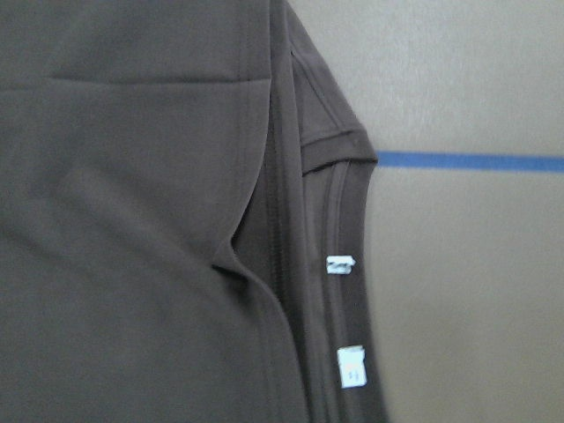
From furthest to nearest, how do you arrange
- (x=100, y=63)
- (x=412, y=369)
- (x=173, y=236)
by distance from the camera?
1. (x=100, y=63)
2. (x=173, y=236)
3. (x=412, y=369)

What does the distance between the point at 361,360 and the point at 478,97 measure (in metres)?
0.166

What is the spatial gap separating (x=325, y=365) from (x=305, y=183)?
0.325ft

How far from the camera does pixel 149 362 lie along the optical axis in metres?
0.221

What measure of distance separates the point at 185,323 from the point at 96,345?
5.1 centimetres

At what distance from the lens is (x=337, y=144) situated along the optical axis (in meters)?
0.238

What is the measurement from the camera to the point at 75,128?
0.838ft

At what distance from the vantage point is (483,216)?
0.226m

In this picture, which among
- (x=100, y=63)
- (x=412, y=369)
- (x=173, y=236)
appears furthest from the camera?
(x=100, y=63)

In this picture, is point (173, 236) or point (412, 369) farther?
point (173, 236)

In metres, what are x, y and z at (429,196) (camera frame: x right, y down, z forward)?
(0.083, -0.008, 0.231)

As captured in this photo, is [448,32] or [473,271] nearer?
[473,271]

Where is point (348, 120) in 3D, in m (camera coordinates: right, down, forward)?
(0.038, -0.053, 0.240)

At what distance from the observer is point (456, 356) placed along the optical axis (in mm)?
212

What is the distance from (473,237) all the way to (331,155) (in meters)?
0.091

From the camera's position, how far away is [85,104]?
0.258 meters

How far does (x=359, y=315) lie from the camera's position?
0.719 ft

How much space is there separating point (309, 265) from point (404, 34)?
15.5cm

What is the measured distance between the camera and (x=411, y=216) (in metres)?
0.229

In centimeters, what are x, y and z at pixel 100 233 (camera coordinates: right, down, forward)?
(-10.7, 1.3, 23.9)

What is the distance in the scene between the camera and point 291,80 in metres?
0.249

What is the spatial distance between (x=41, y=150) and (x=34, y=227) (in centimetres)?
4.9
